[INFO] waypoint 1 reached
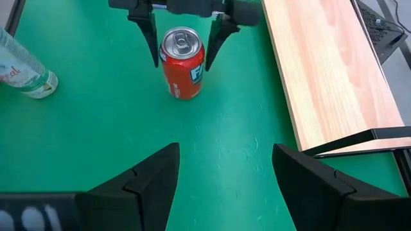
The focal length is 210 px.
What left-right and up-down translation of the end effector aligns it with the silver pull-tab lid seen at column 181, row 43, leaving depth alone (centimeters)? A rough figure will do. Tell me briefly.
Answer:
5 centimeters left and 5 centimeters up in the tool frame.
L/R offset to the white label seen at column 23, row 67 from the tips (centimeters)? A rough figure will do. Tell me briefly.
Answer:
28 centimeters left, more or less.
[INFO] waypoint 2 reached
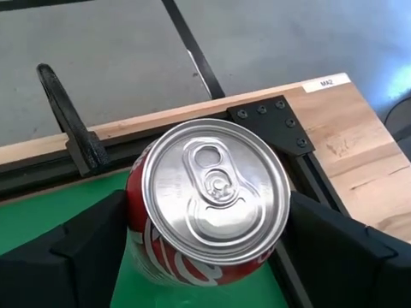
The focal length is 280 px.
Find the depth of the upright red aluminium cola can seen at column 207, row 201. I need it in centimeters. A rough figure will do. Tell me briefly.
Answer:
9 centimeters.
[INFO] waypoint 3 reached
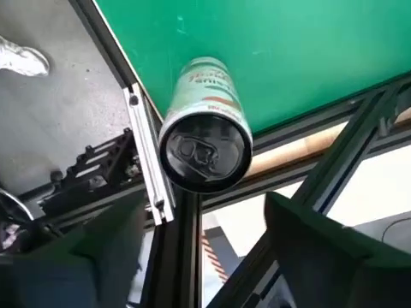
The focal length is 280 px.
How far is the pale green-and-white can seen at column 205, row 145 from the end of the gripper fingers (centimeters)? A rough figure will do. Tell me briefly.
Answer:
Estimated at 4 centimeters.
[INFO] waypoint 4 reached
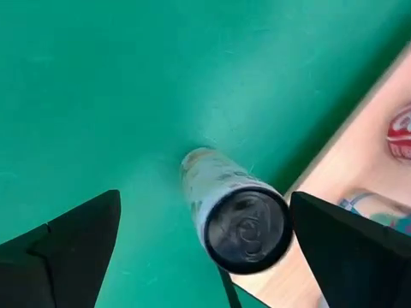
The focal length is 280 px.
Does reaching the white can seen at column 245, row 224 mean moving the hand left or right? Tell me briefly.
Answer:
The answer is right.
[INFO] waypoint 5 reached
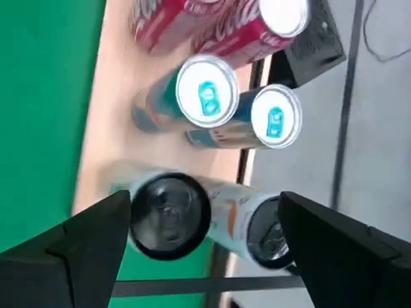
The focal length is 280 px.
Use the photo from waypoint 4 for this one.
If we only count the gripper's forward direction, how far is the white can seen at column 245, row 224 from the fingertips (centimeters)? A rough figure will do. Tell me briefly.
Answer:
Close to 5 centimeters.
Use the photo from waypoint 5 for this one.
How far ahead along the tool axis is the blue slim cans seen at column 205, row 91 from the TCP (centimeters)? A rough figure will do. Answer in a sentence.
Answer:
The blue slim cans seen at column 205, row 91 are 11 centimeters ahead.
